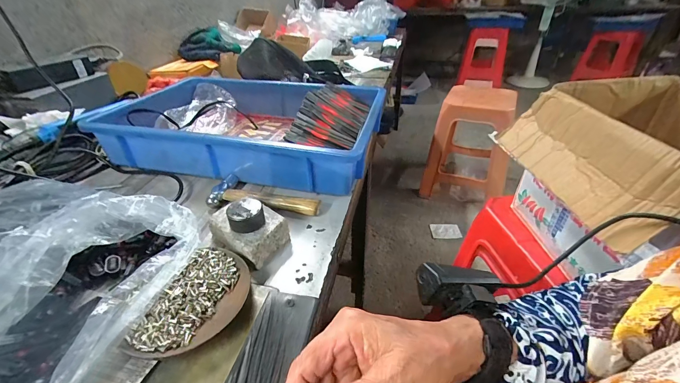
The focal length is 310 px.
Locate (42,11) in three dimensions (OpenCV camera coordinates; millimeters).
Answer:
(-555, -336, 584)

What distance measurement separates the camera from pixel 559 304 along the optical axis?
0.289m

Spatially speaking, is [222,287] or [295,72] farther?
[295,72]

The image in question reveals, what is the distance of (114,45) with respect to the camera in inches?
28.63

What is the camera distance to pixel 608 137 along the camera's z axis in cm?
37.1

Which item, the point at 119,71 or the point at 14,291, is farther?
the point at 119,71

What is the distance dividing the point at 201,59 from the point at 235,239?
0.752m

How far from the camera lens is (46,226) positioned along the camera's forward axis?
0.876 feet

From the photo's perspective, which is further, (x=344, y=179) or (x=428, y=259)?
(x=428, y=259)

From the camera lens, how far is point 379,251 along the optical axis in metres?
1.263

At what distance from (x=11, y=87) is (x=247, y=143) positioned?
0.444 m

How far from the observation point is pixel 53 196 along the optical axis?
14.21 inches

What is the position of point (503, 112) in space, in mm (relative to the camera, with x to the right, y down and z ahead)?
(666, -320, 1273)

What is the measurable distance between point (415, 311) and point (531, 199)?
0.626 m

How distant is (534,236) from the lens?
0.550 meters

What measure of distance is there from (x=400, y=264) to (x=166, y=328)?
1022mm

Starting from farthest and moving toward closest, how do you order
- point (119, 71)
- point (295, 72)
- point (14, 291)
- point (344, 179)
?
point (295, 72)
point (119, 71)
point (344, 179)
point (14, 291)

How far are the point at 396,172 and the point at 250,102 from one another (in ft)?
3.881

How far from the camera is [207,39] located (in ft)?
2.935

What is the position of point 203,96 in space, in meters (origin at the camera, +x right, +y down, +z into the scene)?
(-0.301, -0.208, 0.690)

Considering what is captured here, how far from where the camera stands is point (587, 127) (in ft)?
1.312

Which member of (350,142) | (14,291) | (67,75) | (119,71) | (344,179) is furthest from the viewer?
(119,71)

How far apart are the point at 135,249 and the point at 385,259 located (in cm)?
99.0
